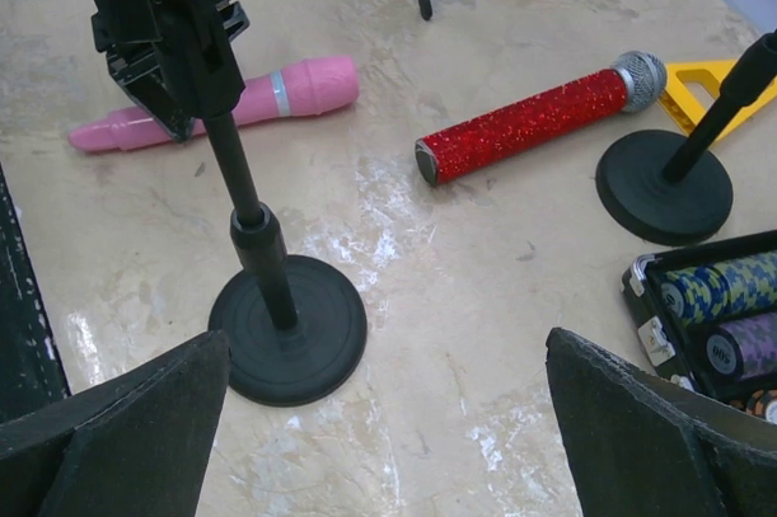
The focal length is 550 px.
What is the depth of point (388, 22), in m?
0.54
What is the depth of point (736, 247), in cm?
39.9
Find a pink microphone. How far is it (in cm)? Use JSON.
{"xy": [310, 87], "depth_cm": 45.5}
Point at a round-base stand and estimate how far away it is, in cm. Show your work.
Pixel: (674, 214)
Opposite edges: (607, 151), (721, 225)
Size in the image = sqrt((721 - 607)^2 + (225 - 151)^2) = 136 px
Real size: about 10.6 cm
Distance from the camera = focal length * real size / size in the image = 550 * 10.6 / 136 = 42.9 cm
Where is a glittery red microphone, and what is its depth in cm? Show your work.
Pixel: (501, 134)
Opposite edges: (533, 97), (551, 139)
Size in the image = sqrt((551 - 533)^2 + (139 - 97)^2) = 46 px
Real size: about 3.7 cm
Distance from the camera = focal length * real size / size in the image = 550 * 3.7 / 46 = 44.2 cm
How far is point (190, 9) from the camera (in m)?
0.15
